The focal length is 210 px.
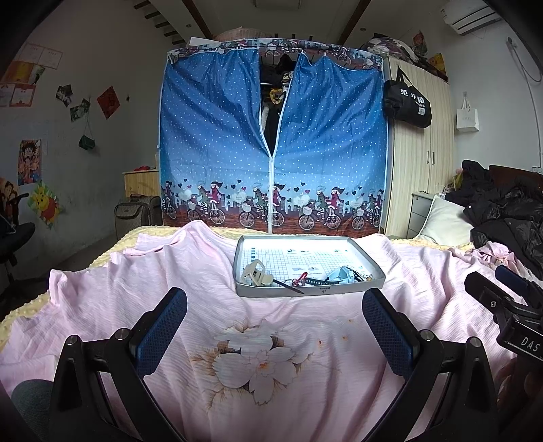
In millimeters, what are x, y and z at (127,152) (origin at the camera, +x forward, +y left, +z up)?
(2037, 1837, 970)

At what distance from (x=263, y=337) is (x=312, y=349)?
0.071 meters

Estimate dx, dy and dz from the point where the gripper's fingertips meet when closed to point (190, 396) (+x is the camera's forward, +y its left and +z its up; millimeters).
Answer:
(16, 83, -134)

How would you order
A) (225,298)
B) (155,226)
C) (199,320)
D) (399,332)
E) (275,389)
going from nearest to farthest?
(399,332), (275,389), (199,320), (225,298), (155,226)

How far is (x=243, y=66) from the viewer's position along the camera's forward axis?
3.367ft

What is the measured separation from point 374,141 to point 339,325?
1210 millimetres

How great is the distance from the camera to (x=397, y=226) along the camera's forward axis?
4.466 feet

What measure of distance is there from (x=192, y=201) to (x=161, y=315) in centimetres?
129.6

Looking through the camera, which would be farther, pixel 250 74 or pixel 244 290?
pixel 250 74

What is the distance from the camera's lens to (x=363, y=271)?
51.4 cm

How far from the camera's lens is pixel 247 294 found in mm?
402

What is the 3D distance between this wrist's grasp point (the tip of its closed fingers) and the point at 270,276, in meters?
0.303

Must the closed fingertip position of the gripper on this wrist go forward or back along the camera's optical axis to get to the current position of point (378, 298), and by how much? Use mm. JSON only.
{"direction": "back", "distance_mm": 39}

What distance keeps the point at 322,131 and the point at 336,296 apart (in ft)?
3.475

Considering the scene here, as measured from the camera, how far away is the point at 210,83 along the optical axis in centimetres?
104.6

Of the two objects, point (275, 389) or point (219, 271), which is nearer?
point (275, 389)

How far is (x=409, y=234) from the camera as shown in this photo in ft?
4.378

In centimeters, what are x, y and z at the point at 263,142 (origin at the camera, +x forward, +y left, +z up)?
(115.6, 5.3, 51.2)

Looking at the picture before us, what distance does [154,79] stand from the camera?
188.6 centimetres

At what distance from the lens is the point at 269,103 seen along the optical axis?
1.163 meters

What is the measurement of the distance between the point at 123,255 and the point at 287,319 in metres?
0.424

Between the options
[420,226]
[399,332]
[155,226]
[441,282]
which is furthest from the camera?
[420,226]

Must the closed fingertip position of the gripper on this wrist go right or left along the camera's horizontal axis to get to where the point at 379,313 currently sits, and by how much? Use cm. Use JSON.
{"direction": "right", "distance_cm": 5.2}

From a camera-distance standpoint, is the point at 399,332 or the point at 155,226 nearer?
the point at 399,332

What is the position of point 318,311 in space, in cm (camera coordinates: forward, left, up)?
(36.7, -8.6, -15.5)

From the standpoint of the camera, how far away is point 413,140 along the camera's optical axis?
1.156 meters

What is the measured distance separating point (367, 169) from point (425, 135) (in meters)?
0.635
